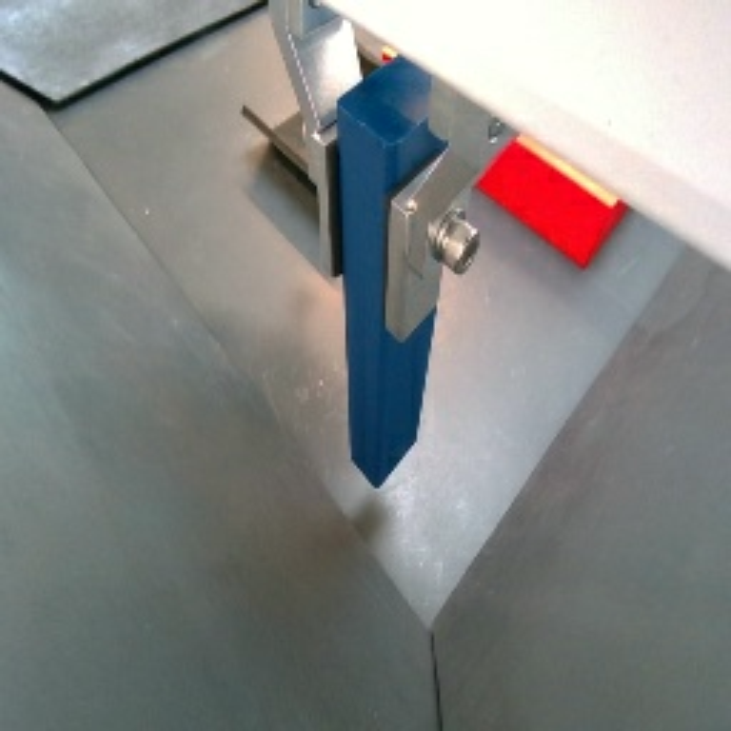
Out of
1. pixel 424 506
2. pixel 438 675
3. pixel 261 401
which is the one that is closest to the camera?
pixel 438 675

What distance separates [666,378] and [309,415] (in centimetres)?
22.2

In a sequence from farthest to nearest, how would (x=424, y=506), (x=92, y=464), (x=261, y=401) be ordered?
(x=261, y=401) > (x=424, y=506) > (x=92, y=464)

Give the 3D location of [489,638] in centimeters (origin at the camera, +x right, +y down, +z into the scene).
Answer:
(6.3, 9.8, 21.1)

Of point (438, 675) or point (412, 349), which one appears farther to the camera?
point (438, 675)

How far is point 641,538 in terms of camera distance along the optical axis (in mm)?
200

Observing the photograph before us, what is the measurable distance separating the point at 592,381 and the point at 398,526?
0.537 feet

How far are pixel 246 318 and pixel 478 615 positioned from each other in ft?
0.722

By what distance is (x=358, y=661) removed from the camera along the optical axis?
0.634 feet

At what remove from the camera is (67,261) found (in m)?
0.273

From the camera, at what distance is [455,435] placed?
0.971 ft

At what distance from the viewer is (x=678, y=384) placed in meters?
0.256

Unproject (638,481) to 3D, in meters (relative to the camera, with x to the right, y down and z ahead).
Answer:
(0.142, 0.044, 0.223)

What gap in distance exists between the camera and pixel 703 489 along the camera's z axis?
0.198 metres

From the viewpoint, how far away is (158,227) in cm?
37.8

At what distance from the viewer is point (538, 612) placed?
0.205m

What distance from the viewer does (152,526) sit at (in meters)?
0.178

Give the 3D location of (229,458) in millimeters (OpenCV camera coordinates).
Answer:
(-67, 37, 234)

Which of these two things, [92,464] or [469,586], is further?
[469,586]

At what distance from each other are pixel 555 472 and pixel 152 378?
0.771 ft

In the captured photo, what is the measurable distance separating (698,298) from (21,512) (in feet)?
1.276

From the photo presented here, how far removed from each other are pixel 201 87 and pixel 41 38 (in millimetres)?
152

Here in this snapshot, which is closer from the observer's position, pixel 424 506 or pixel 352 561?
pixel 352 561
